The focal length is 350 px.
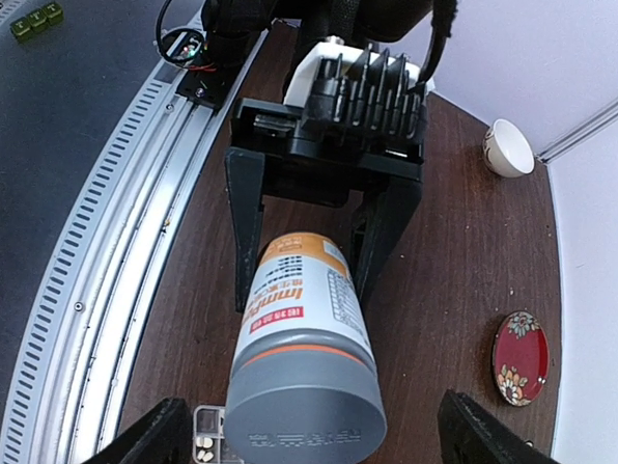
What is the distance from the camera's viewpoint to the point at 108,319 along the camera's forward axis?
32.2 centimetres

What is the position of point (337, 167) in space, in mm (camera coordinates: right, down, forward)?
(14, -31, 170)

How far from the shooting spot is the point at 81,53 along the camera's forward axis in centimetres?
40.2

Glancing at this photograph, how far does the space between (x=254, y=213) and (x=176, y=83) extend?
1.249 feet

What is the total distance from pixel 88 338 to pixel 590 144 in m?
1.004

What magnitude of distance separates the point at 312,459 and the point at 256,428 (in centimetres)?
2.3

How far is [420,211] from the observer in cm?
51.3

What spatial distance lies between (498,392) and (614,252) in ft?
1.248

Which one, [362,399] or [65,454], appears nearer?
[362,399]

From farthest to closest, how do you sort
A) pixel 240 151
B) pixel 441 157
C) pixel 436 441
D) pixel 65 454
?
pixel 441 157, pixel 436 441, pixel 65 454, pixel 240 151

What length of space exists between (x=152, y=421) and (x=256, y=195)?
0.353ft

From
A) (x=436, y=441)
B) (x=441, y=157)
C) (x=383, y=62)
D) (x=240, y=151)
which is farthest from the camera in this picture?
(x=441, y=157)

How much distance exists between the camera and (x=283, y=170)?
187mm

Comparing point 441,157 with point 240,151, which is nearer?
point 240,151

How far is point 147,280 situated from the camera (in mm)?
352

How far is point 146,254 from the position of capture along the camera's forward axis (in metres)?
0.360

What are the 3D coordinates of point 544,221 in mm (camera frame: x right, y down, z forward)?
(507, -22, 640)

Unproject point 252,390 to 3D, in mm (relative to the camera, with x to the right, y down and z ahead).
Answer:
(-15, 43, 88)

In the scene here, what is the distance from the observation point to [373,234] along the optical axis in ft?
0.553

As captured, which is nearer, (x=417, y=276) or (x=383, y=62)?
(x=383, y=62)

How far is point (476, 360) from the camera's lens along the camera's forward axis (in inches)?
18.16

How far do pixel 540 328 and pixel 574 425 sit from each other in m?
0.225

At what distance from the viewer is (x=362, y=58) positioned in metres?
0.089
